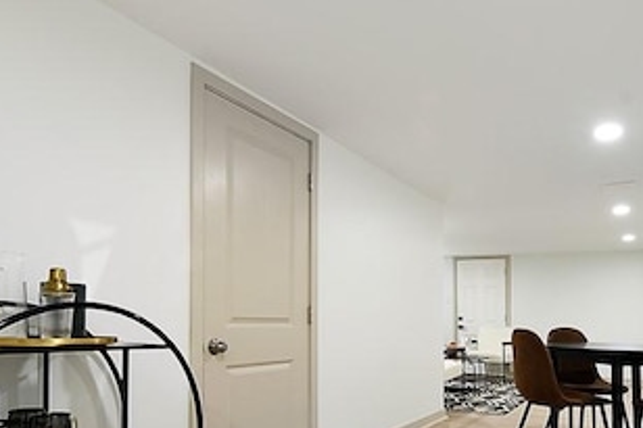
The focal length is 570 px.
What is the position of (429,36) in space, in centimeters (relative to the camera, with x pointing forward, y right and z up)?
(253, 48, 74)

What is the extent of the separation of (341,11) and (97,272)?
4.52ft

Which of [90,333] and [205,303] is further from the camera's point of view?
[205,303]

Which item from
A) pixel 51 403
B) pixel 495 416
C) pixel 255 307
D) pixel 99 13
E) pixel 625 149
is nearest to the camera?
pixel 51 403

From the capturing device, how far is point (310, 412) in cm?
344

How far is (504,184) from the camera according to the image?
16.4ft

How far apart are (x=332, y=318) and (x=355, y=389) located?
1.97 feet

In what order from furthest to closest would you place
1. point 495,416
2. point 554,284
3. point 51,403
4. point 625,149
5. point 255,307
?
1. point 554,284
2. point 495,416
3. point 625,149
4. point 255,307
5. point 51,403

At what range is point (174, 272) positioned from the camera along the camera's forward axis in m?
2.66

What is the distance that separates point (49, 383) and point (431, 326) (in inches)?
149

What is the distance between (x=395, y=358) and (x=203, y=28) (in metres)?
2.94

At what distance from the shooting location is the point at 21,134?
2176 mm

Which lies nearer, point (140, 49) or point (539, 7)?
point (539, 7)

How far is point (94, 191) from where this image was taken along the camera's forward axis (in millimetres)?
2383

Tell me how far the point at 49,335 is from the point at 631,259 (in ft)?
30.4

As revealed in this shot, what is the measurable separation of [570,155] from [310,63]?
221 cm

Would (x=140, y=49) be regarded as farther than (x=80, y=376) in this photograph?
Yes

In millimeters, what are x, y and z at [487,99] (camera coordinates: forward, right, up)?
(3155, 929, 618)

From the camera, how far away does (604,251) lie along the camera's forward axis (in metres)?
9.14

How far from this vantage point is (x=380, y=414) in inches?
166

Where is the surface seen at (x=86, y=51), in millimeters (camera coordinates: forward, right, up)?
(2441, -850, 586)

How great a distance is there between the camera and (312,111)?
3513 mm

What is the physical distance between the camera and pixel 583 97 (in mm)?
3032
